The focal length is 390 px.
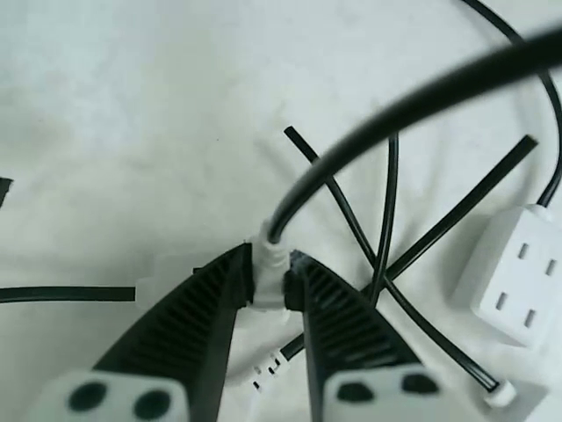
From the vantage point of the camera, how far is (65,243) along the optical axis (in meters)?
0.16

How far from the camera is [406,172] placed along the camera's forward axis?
7.01 inches

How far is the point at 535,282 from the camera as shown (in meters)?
0.15

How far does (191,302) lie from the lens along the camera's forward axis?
4.12 inches

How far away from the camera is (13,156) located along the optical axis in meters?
0.17

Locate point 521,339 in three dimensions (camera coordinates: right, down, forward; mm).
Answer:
(84, 47, 145)

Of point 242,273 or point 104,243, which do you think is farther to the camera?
point 104,243

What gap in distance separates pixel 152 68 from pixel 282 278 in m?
0.12

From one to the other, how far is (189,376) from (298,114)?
5.07 inches

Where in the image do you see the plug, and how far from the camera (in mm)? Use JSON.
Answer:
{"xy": [265, 280], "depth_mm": 128}

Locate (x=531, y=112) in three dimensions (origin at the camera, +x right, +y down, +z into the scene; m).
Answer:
(0.114, -0.047, 0.188)

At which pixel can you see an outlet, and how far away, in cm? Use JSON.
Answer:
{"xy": [518, 273], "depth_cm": 14.9}

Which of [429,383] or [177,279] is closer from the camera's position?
[429,383]

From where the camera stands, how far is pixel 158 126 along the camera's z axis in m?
0.18

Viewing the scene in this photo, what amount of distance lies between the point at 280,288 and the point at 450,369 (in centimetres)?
8.4

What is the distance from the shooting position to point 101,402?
0.07m

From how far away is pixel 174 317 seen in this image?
9.8 centimetres

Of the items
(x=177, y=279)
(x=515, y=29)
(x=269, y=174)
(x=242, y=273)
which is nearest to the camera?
(x=242, y=273)

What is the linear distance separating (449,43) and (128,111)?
15.5cm
